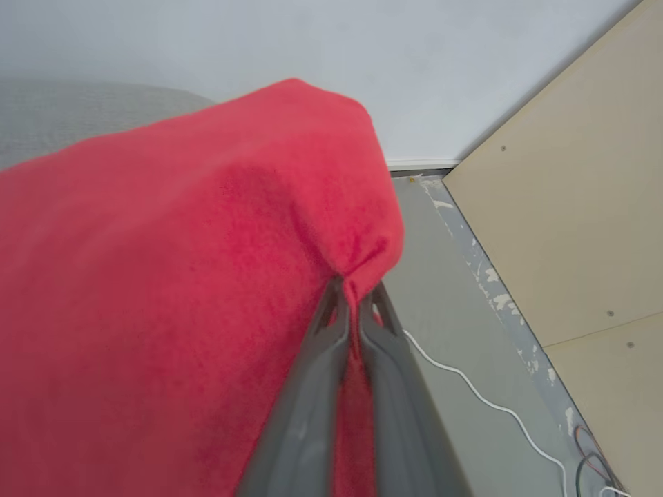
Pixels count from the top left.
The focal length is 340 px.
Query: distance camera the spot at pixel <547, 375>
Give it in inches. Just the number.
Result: 35.6
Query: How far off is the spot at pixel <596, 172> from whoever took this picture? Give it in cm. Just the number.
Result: 77.7
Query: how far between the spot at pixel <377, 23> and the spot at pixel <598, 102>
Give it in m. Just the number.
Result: 0.600
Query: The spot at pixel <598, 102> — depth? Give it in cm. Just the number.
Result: 74.4
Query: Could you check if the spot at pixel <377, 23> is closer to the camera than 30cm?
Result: no
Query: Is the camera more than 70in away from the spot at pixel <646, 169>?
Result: no
